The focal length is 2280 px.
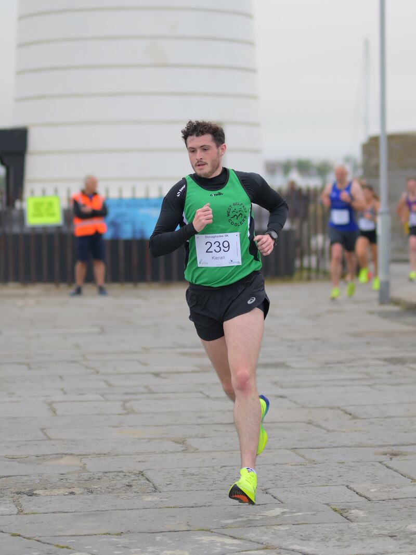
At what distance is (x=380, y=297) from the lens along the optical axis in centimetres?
3131

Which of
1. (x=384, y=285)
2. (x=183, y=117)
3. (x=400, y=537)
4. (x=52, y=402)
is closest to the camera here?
(x=400, y=537)

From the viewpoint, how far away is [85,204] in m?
35.7

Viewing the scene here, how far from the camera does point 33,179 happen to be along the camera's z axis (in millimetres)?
45437

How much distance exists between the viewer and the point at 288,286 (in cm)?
3991

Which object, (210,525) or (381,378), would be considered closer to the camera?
(210,525)

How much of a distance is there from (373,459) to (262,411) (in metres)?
1.15

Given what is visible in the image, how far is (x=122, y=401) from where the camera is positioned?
16.5 m

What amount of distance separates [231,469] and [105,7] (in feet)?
105

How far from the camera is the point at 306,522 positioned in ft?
31.5

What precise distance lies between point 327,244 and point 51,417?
47433mm

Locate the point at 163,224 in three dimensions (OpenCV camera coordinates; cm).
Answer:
(-22, -26, 1141)

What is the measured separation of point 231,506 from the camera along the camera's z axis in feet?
33.7

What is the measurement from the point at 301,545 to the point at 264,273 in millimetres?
32753

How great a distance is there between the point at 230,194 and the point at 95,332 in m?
14.8

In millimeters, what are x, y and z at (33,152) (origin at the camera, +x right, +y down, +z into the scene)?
(-3473, -2482, 45344)

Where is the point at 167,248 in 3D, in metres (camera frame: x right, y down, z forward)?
(-0.20, -0.14, 11.27)

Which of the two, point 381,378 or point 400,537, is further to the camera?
point 381,378

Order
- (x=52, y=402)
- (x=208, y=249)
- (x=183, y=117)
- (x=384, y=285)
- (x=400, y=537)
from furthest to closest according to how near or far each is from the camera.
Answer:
1. (x=183, y=117)
2. (x=384, y=285)
3. (x=52, y=402)
4. (x=208, y=249)
5. (x=400, y=537)

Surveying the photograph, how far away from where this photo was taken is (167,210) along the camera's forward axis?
11492 millimetres

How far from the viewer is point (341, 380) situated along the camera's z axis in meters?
18.2

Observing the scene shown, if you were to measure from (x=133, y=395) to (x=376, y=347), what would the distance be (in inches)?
236

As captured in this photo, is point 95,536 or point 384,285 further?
point 384,285
